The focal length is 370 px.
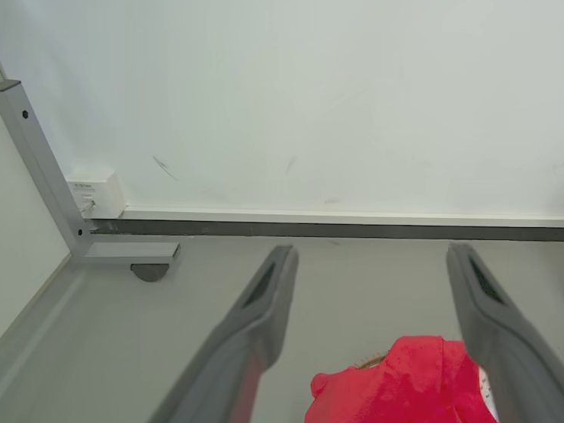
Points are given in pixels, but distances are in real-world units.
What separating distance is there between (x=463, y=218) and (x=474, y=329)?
2.634ft

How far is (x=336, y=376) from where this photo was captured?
423 millimetres

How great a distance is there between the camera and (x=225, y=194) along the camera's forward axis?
862mm

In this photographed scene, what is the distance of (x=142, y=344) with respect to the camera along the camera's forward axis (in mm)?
694

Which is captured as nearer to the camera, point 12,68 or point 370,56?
point 370,56

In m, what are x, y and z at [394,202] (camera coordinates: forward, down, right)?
(0.806, -0.022, 0.252)

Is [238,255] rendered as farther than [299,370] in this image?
Yes

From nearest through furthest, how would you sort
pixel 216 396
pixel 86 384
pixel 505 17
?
pixel 216 396 → pixel 505 17 → pixel 86 384

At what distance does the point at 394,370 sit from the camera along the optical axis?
0.410 m

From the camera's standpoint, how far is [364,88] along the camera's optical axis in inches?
26.78

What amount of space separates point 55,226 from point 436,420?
0.702 m

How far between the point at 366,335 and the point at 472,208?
1.278 feet

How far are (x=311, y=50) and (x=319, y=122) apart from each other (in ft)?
0.429

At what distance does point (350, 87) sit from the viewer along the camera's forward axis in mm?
684

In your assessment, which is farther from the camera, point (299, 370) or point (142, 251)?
point (142, 251)

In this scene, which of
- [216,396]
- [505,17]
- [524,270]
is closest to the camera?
[216,396]

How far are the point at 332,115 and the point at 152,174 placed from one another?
0.406m

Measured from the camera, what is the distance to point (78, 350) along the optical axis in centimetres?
70.2

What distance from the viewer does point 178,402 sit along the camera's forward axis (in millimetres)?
65

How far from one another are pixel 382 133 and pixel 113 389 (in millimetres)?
640

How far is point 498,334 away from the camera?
0.229ft

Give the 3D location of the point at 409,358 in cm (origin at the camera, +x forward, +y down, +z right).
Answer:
(42.1, 17.8, 15.2)

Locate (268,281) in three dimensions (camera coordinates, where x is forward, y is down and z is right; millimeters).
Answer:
(94, 17, -3)
